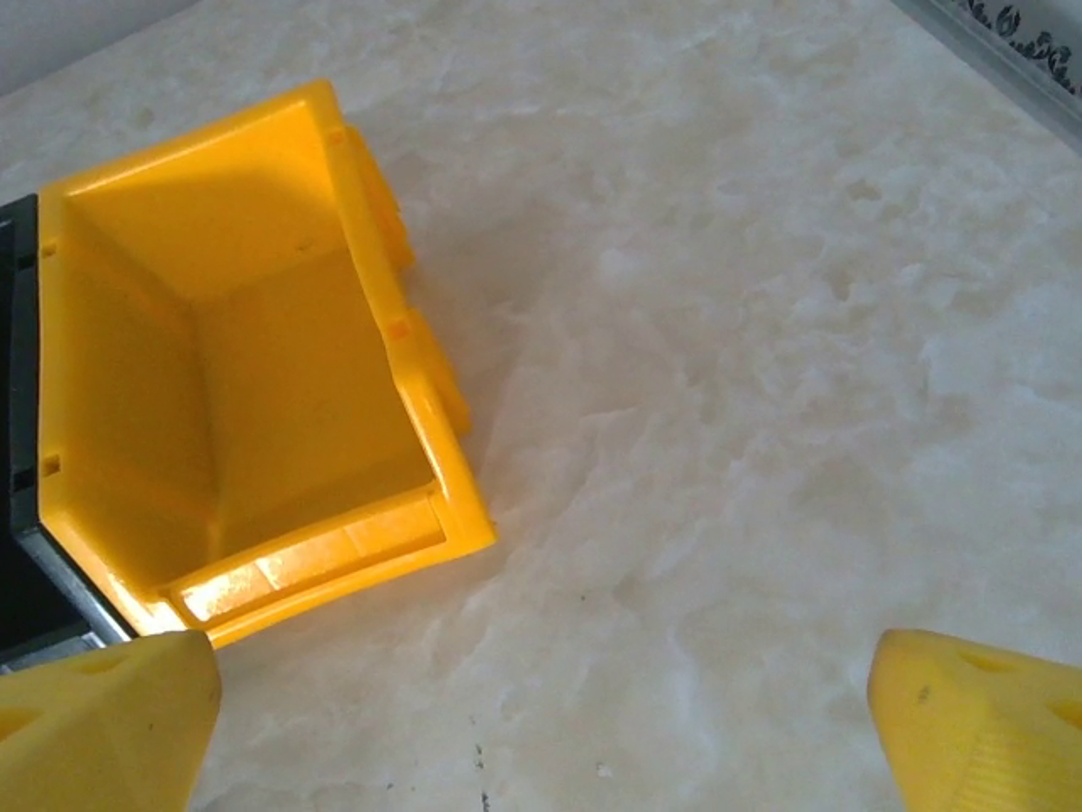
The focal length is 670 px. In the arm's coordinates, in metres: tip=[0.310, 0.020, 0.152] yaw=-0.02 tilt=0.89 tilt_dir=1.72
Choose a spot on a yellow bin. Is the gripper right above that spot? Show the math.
Yellow bin: pixel (415, 356)
Spot straight below the gripper: (627, 693)
Error right in the picture: about -0.052 m
Error up in the picture: about 0.092 m
Picture right, in the arm's axes = (cos(yaw), sin(yaw)) = (cos(-0.02), sin(-0.02)) = (1.000, -0.020)
Picture up, in the arm's axes = (-sin(yaw), cos(yaw)) = (0.020, 1.000)
Move = error right * picture right + error up * picture up = -0.052 * (1.000, -0.020) + 0.092 * (0.020, 1.000) = (-0.050, 0.093) m
New position = tip + move = (0.310, 0.020) + (-0.050, 0.093) = (0.260, 0.113) m
Length of the move = sqrt((-0.050)^2 + 0.093^2) = 0.106 m
Lined up (within 0.02 m)? 0.106 >= 0.02, so no
